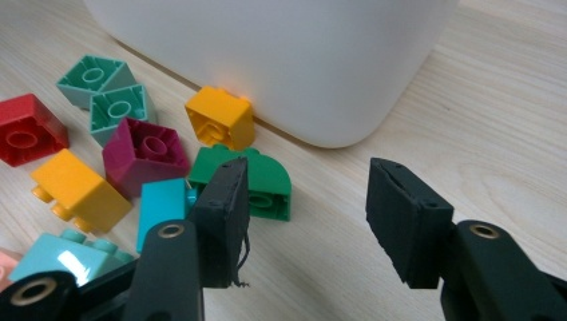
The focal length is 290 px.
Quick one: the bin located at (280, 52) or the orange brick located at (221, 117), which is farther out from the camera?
The orange brick is further away.

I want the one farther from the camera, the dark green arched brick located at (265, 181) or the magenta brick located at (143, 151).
Looks like the magenta brick.

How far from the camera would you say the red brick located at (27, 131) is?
Roughly 16.2cm from the viewpoint.

